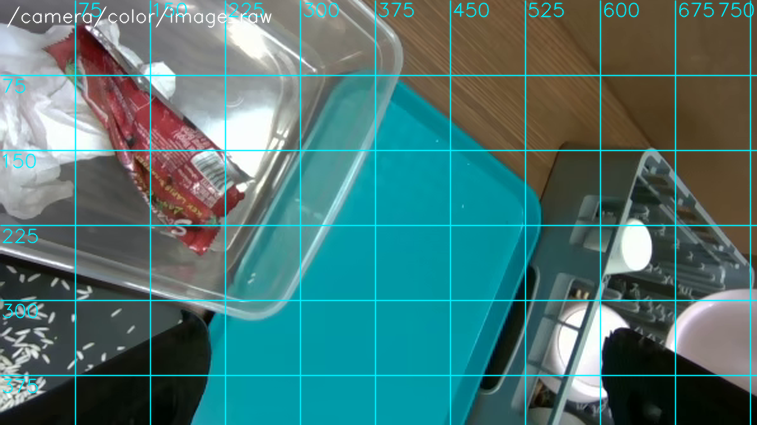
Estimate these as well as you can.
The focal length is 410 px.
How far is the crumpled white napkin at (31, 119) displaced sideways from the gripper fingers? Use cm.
left 19.1
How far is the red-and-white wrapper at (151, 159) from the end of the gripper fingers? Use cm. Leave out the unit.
21.7
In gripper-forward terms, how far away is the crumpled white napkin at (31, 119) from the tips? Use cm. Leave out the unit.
13.3
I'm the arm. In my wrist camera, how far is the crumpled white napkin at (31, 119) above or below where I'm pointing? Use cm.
up 1.7
